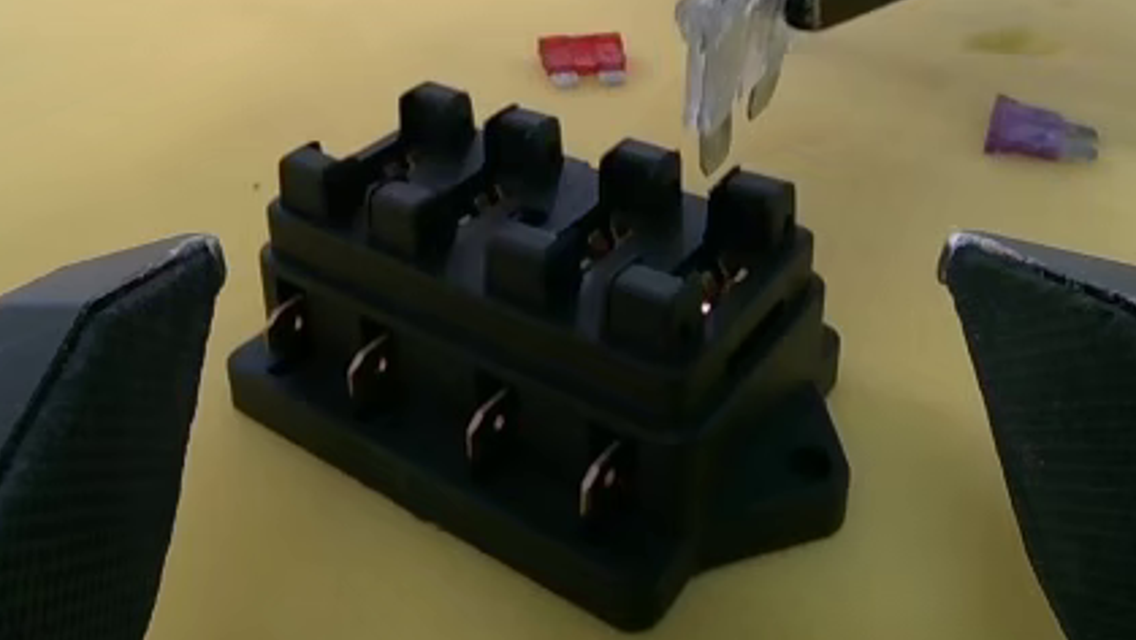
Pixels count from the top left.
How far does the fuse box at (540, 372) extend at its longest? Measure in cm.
7.5 centimeters
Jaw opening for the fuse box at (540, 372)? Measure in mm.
50 millimeters
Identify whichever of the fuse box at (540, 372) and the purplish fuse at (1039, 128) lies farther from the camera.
the purplish fuse
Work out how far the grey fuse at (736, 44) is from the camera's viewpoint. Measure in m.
0.099 meters
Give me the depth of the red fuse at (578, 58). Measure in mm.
236 millimeters
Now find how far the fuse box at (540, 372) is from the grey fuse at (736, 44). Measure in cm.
4.3 centimeters
